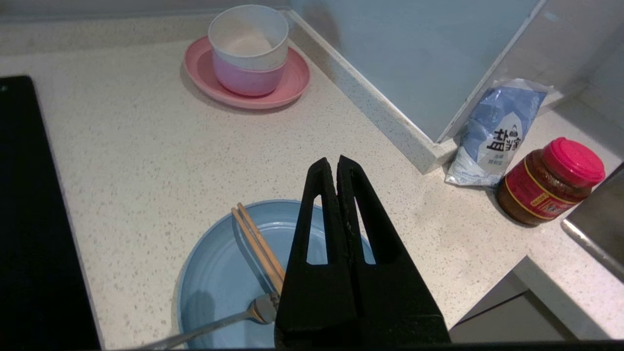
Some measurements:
Input: Depth reading at the spot at pixel 478,18 in centimetres?
Output: Its depth is about 34.4 cm.
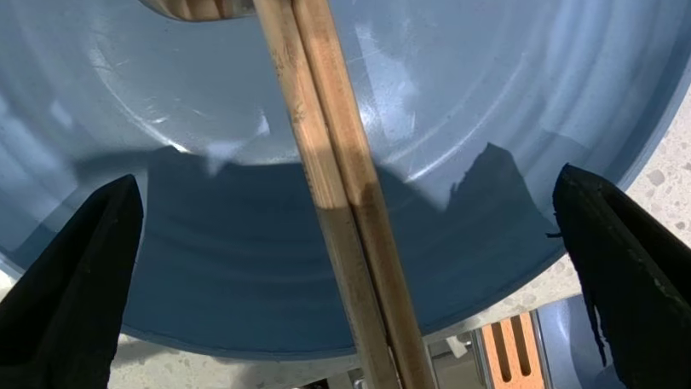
Input: Depth reading at the chopsticks at pixel 331,160 in centimetres?
Output: Its depth is about 10.8 cm.
